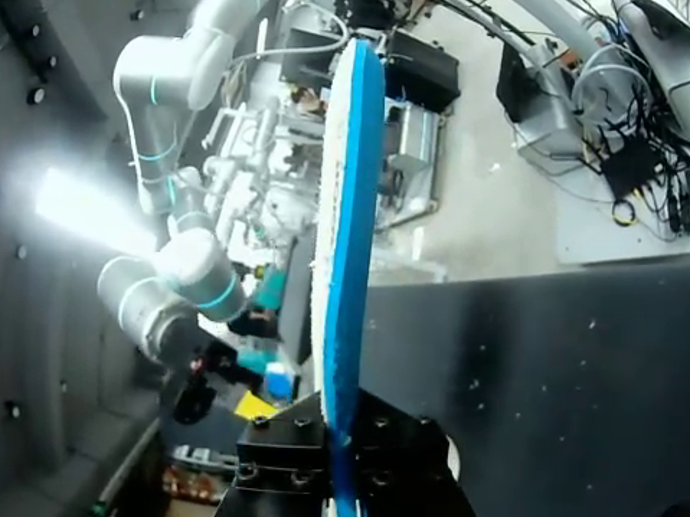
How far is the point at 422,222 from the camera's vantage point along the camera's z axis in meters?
2.01

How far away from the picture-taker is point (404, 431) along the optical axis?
78mm

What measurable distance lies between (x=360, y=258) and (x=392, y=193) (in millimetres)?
2386

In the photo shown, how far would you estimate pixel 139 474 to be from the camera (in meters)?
2.76

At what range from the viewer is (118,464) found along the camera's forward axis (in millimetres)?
2441

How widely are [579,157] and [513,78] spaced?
32.1cm

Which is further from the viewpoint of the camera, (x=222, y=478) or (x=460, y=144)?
(x=222, y=478)

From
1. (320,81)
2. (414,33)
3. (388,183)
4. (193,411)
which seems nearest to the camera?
(193,411)

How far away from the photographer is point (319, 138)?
7.098 ft

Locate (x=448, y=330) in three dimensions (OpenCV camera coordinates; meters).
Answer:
(0.124, 0.084, 0.341)

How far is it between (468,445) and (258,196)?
217.6 centimetres

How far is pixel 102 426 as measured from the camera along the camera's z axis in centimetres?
260.4

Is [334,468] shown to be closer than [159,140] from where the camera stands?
Yes

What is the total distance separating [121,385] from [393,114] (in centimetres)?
523.7

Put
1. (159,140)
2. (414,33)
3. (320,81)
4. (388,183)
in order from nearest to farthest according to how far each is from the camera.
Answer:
(159,140)
(320,81)
(388,183)
(414,33)

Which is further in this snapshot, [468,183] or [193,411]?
[468,183]

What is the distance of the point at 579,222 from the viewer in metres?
0.77

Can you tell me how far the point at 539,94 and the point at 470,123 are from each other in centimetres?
99.4

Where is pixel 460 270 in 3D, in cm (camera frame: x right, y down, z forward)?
(59.5, 5.3, 149.9)

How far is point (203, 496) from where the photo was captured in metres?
2.75

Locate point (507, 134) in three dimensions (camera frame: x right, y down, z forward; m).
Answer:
(0.818, -0.642, 1.296)

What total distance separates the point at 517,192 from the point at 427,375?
1155mm

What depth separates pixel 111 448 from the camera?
2506 millimetres
